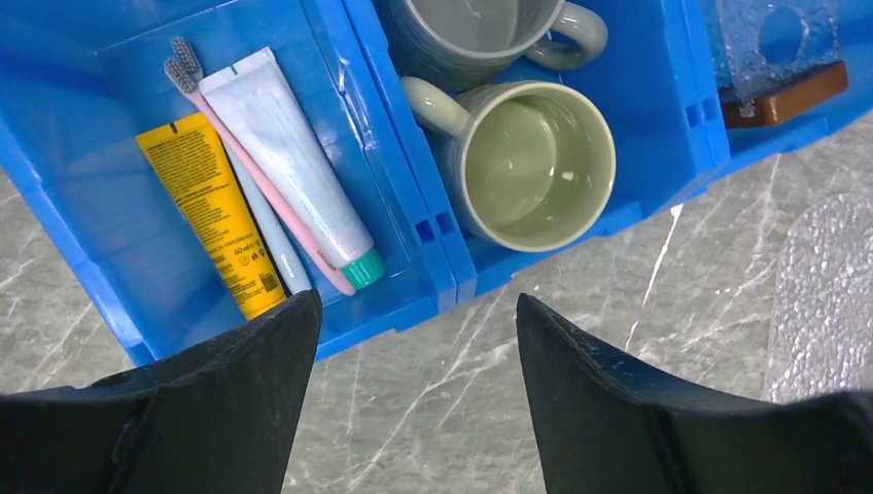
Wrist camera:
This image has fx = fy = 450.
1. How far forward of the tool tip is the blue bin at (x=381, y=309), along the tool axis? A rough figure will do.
0.07 meters ahead.
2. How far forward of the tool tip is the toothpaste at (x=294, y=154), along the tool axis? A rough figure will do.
0.14 meters ahead.
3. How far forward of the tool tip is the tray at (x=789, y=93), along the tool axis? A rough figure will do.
0.17 meters ahead.
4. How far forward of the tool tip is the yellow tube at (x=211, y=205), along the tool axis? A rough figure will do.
0.11 meters ahead.
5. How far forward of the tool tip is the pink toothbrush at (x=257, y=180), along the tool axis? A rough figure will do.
0.13 meters ahead.
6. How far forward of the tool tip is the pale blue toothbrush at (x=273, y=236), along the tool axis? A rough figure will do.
0.11 meters ahead.
